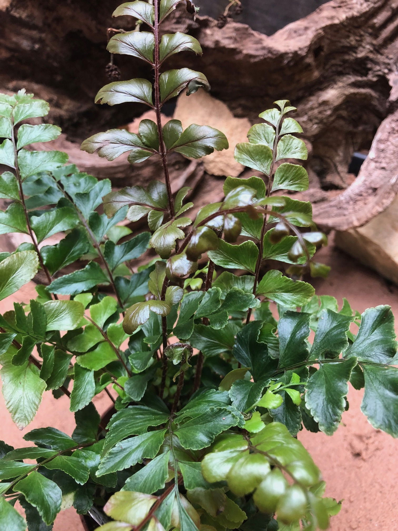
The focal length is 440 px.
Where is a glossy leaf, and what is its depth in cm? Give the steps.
Location: (329, 393)
Edges: (320, 429), (336, 361)
Size in the image = sqrt((336 - 320)^2 + (429 - 361)^2) = 70 px
True size: about 3.3 cm
Depth = focal length * true size / size in the image = 440 * 3.3 / 70 = 20.7 cm
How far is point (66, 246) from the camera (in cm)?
29.7
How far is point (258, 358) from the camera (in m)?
0.251
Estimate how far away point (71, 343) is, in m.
0.274
